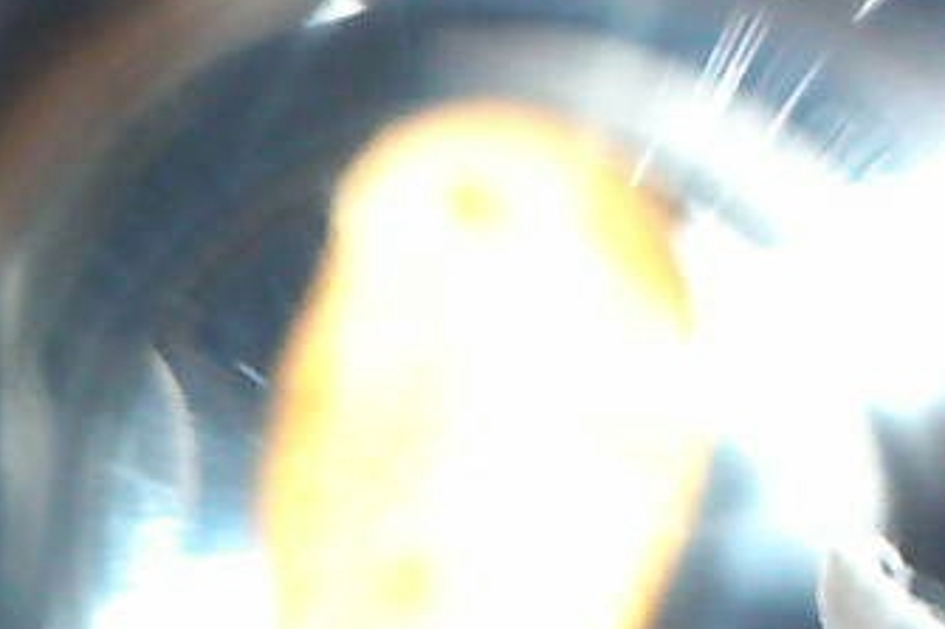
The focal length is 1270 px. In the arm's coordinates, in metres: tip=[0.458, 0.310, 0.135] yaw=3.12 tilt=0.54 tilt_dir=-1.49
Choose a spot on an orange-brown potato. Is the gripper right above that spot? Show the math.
Orange-brown potato: at (469, 495)
Where the gripper would land: (427, 558)
Offset right in the picture: about 0.005 m
Offset up in the picture: about 0.008 m
Picture right, in the arm's axes = (cos(yaw), sin(yaw)) = (cos(3.12), sin(3.12)) = (-1.000, 0.022)
Picture up, in the arm's axes = (-sin(yaw), cos(yaw)) = (-0.022, -1.000)
Move = offset right * picture right + offset up * picture up = 0.005 * (-1.000, 0.022) + 0.008 * (-0.022, -1.000) = (-0.005, -0.008) m
Goal = tip + move = (0.458, 0.310) + (-0.005, -0.008) = (0.453, 0.302) m
Length of the move = sqrt((-0.005)^2 + (-0.008)^2) = 0.009 m
Lined up (within 0.02 m)? 0.009 < 0.02, so yes
